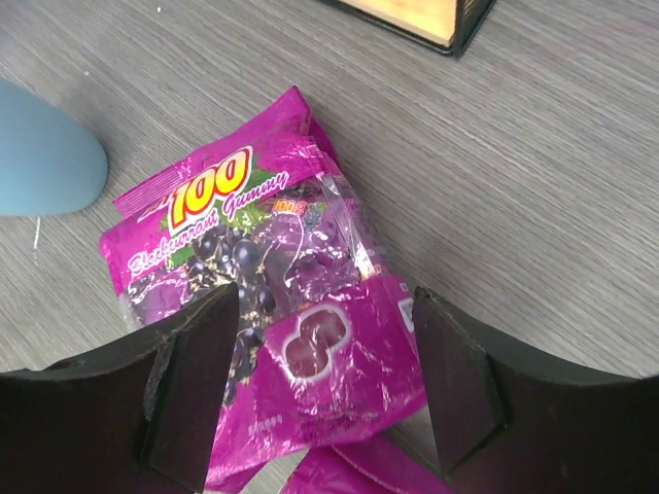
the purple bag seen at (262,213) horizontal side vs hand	Left
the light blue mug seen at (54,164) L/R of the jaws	Left
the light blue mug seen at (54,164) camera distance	24.0 centimetres
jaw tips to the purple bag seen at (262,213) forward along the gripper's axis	4.1 centimetres
